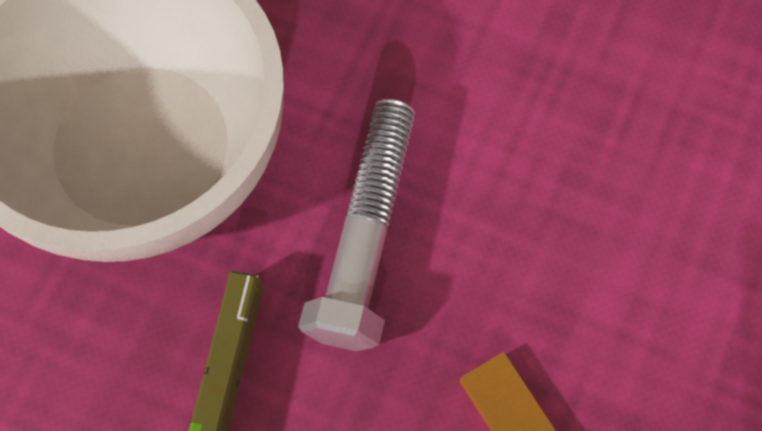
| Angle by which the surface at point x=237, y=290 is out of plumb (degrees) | 90° |
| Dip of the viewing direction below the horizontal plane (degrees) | 69° |
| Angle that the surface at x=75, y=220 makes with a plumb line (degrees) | 38° |
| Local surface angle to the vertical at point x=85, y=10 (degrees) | 21° |
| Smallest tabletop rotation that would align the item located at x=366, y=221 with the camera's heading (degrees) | 14° |
